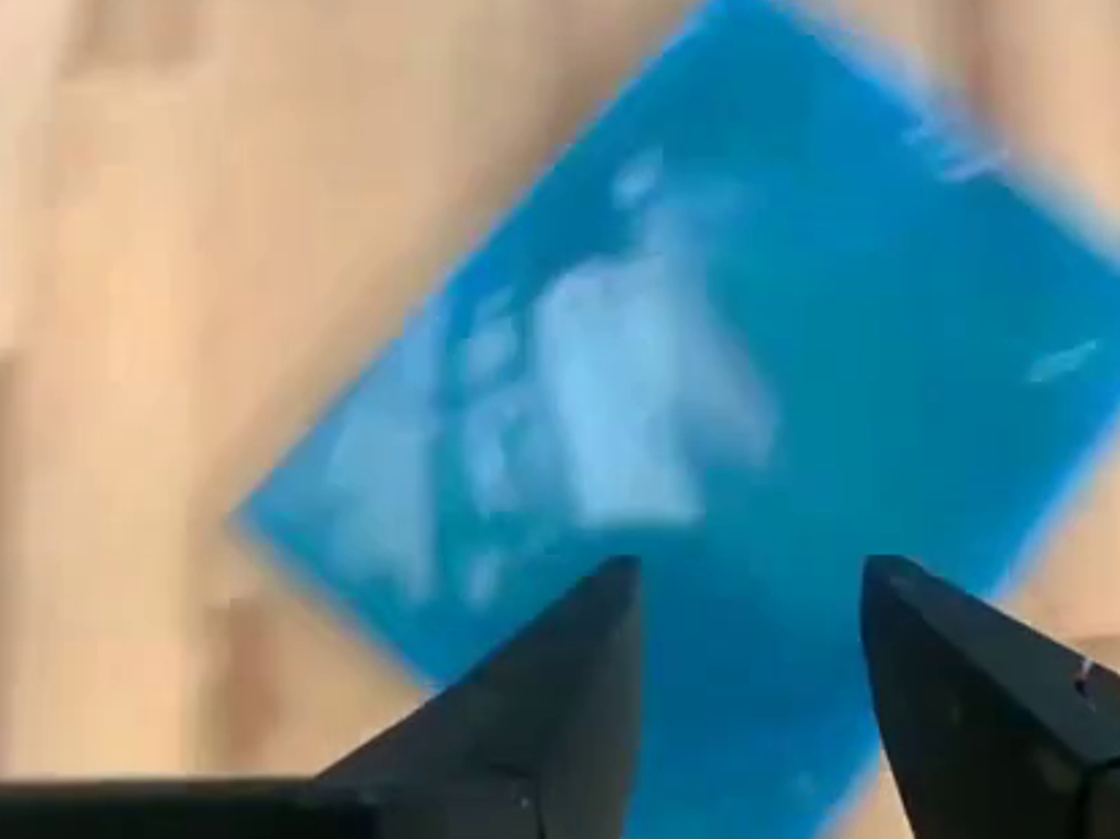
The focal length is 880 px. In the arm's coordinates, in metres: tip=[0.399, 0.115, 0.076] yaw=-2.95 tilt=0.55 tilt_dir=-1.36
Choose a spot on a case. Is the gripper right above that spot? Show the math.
Case: at (718, 410)
Spot straight below the gripper: (729, 594)
Error right in the picture ≈ -0.002 m
Error up in the picture ≈ 0.038 m
Picture right, in the arm's axes = (cos(yaw), sin(yaw)) = (cos(-2.95), sin(-2.95)) = (-0.982, -0.190)
Picture up, in the arm's axes = (-sin(yaw), cos(yaw)) = (0.190, -0.982)
Move = error right × picture right + error up × picture up = -0.002 × (-0.982, -0.190) + 0.038 × (0.190, -0.982) = (0.009, -0.037) m
Goal = tip + move = (0.399, 0.115) + (0.009, -0.037) = (0.408, 0.078) m
Distance to move = √(0.009² + (-0.037)²) = 0.038 m
Lined up (within 0.02 m)? 0.038 ≥ 0.02, so no
